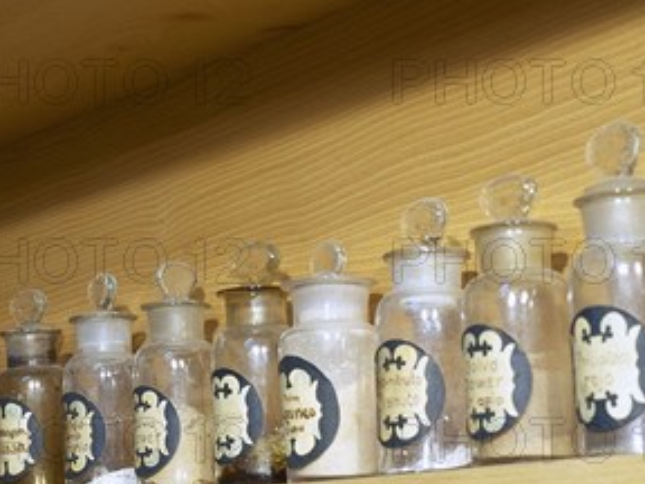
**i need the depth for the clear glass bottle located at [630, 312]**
approx. 1.53 m

